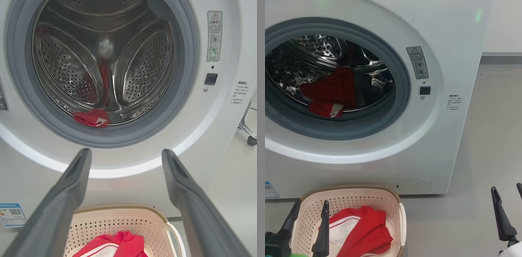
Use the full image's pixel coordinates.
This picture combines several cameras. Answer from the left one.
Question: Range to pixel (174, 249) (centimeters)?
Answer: 36.5 cm

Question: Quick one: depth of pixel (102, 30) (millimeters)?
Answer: 588 mm

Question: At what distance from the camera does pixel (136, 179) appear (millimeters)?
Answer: 425 mm

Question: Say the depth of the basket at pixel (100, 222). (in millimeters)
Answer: 441 mm

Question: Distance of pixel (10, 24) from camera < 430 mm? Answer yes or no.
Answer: yes

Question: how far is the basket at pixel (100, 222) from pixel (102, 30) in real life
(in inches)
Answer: 22.9 in

